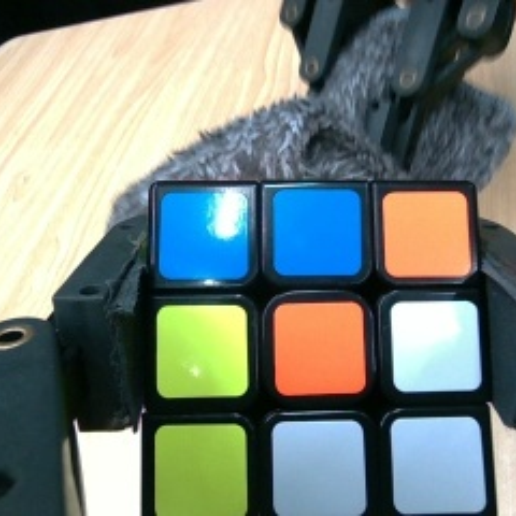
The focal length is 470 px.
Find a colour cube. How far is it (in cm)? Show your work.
Location: (314, 349)
Edge pixels: (148, 349), (485, 346)
Apparent size = √((485 − 148)² + (349 − 346)²) = 337 px
True size ≈ 5.8 cm
Depth = focal length × true size ÷ apparent size = 470 × 5.8 ÷ 337 = 8.1 cm
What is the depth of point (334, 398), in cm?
7.9
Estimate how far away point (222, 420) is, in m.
0.08
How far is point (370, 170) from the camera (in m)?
0.14
